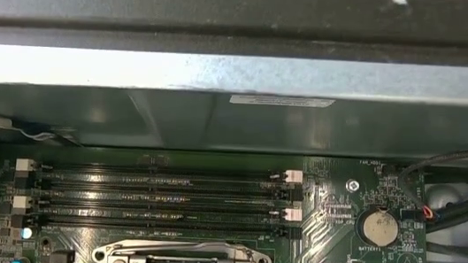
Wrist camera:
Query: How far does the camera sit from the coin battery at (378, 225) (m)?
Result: Roughly 0.199 metres
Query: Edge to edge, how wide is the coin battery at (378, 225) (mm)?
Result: Roughly 23 millimetres
